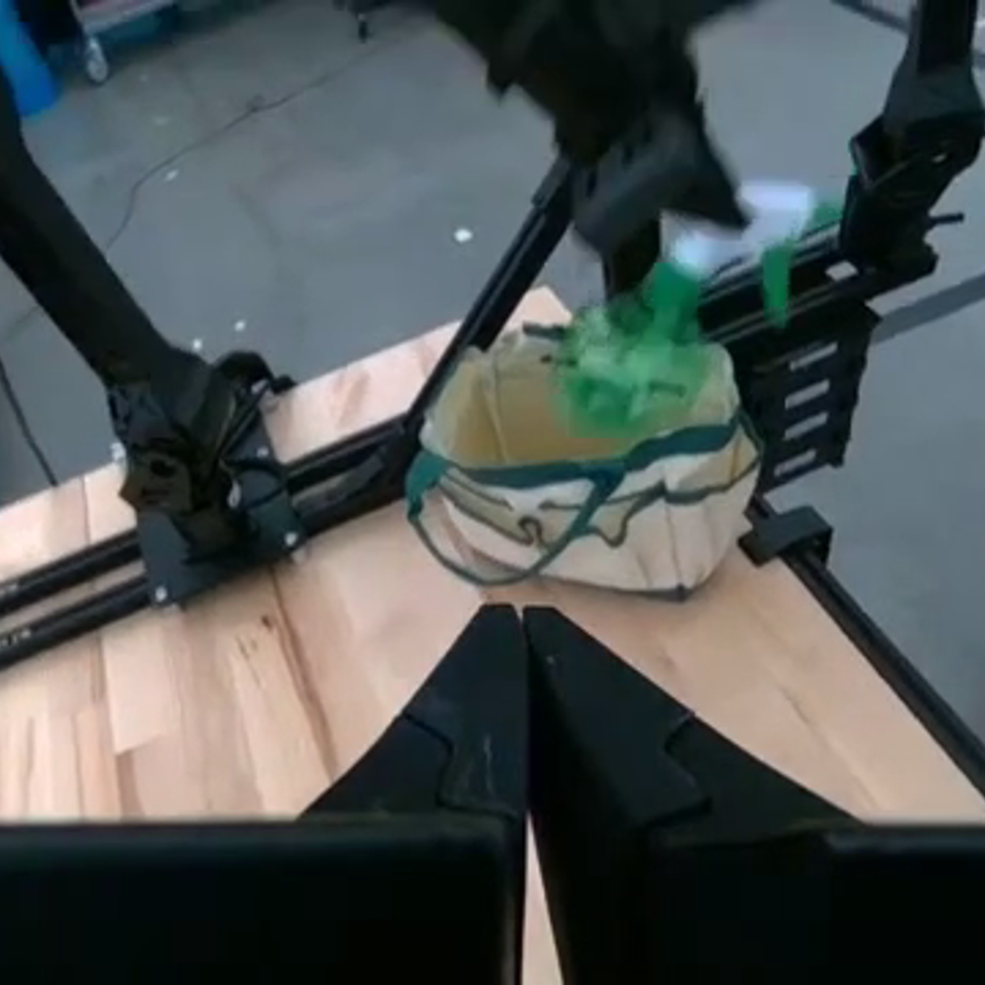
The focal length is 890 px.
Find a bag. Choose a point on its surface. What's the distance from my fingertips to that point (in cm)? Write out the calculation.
Where the fingertips would meet: pixel (524, 656), depth ≈ 11.0 cm
Bag: pixel (608, 510), depth ≈ 52.7 cm
Forward = object depth − fingertip depth = 52.7 − 11.0 = 41.7 cm
Right of the fingertips ≈ 8.9 cm
Down from the fingertips ≈ -1.4 cm
Total distance = √(forward² + right² + down²) = √(41.7² + 8.9² + (-1.4)²) = 42.7 cm
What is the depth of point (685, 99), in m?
0.394
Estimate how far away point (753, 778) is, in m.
0.065
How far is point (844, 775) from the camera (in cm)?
50.4
